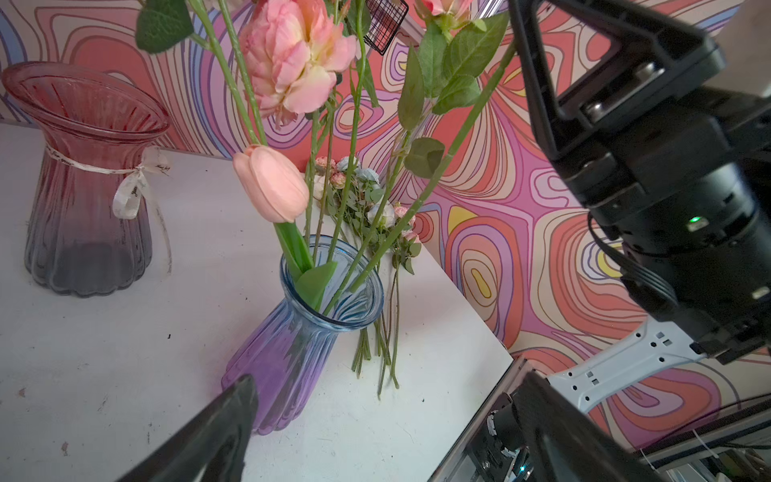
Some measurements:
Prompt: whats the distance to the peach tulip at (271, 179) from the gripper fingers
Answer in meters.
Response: Something like 0.12 meters.

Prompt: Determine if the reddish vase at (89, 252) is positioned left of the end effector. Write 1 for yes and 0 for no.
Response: 1

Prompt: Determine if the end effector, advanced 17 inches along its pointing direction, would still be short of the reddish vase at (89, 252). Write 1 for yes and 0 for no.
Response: 0

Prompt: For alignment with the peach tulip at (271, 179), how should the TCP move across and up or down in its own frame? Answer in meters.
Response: To center the peach tulip at (271, 179) on the tool axis, the gripper moves 0.06 meters left and 0.05 meters up.

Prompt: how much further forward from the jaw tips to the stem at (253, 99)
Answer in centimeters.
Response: I'd say 13 centimeters.

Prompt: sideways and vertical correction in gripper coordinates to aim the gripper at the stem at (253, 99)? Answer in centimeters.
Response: In the gripper's own frame, pointing the fingers straight at the stem at (253, 99) calls for a shift of 8 centimeters left and 8 centimeters up.

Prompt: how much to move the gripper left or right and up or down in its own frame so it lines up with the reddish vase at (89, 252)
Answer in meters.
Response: The gripper should go 0.31 meters left and 0.05 meters down.

